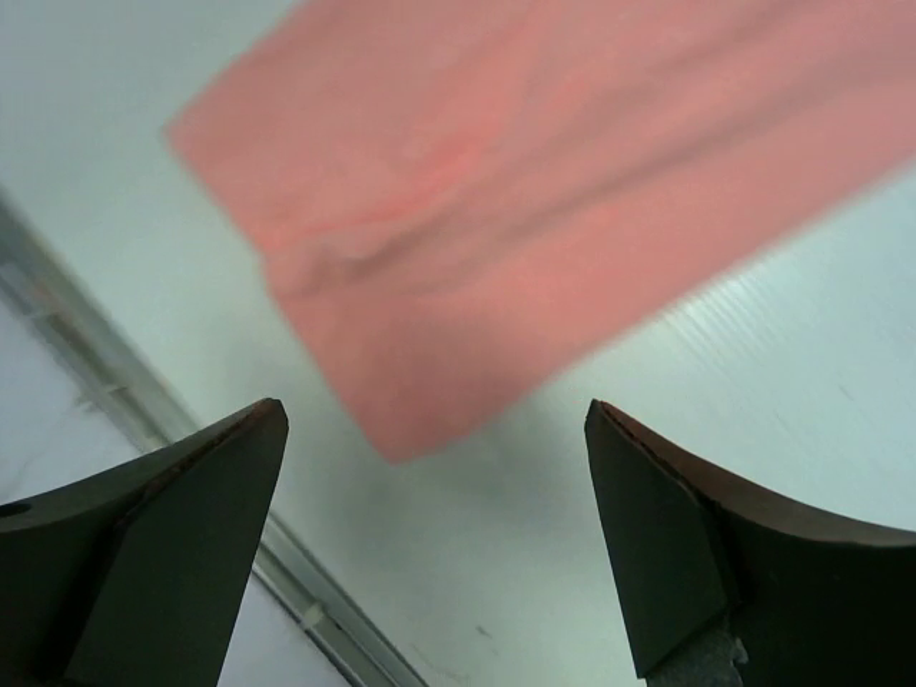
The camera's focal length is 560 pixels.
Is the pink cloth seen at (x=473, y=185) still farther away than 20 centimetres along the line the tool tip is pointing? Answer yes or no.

No.

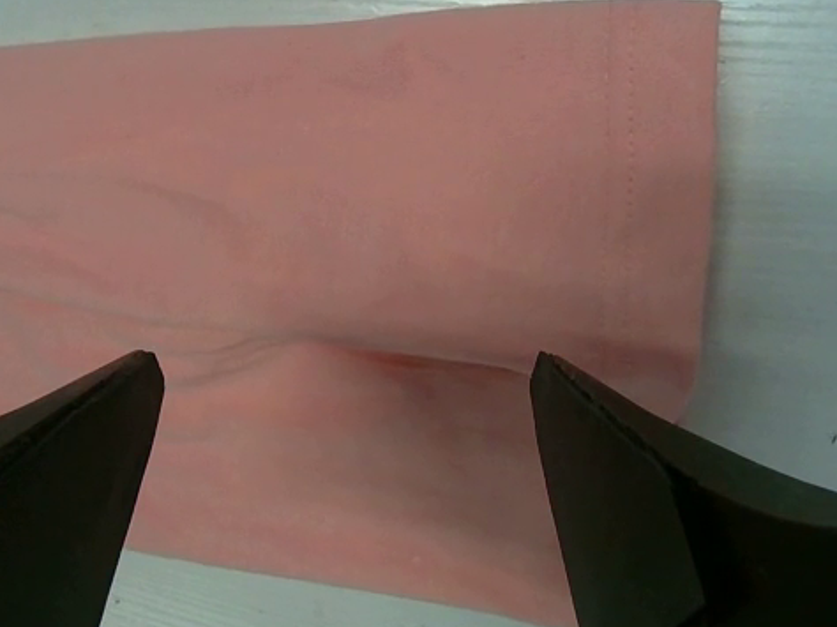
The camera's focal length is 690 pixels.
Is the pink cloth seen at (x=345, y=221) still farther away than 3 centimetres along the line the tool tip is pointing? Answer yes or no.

Yes.

